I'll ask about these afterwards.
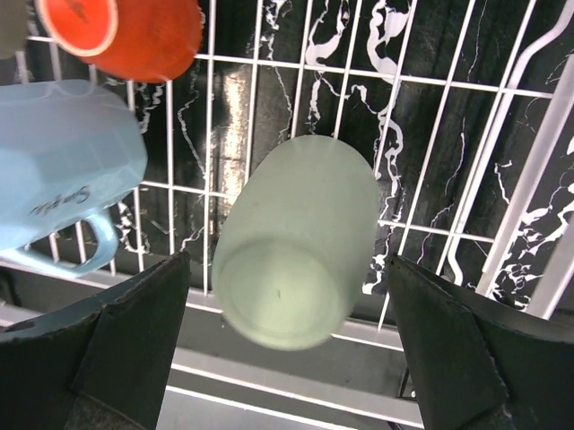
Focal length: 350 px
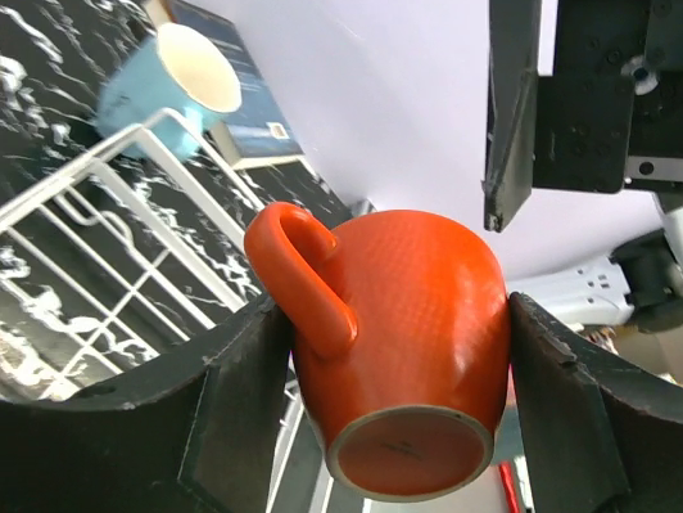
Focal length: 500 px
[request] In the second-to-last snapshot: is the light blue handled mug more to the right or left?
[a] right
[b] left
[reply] [b]
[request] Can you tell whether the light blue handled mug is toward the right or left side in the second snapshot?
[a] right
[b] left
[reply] [b]
